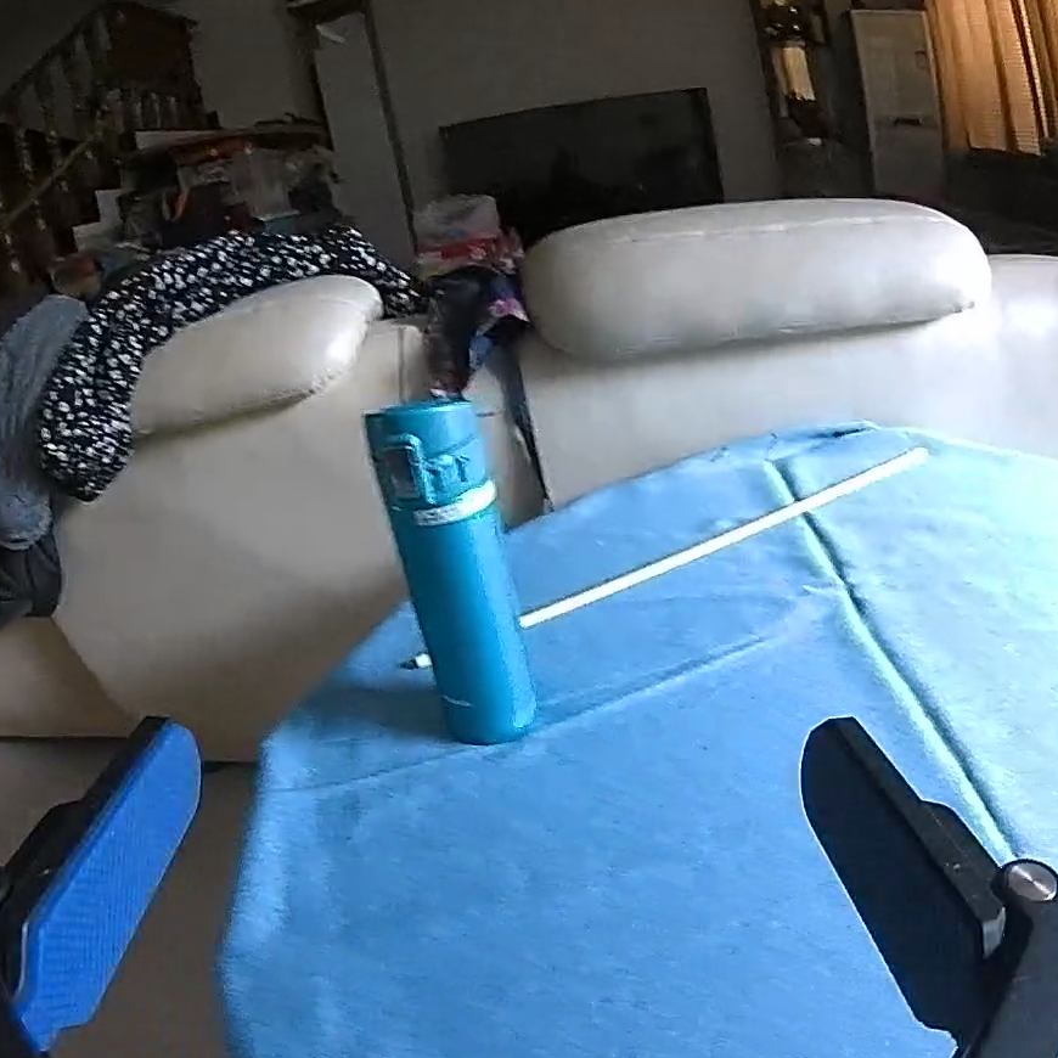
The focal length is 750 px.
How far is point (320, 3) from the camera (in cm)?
381.5
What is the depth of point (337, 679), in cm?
55.9
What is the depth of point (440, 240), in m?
2.946
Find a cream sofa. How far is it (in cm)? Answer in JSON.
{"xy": [741, 337], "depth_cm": 73.0}
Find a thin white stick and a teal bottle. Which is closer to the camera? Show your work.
Thin white stick: pixel (722, 540), depth ≈ 63.3 cm
Teal bottle: pixel (455, 568), depth ≈ 41.8 cm
Compare the depths: 41.8 < 63.3
Closer: teal bottle
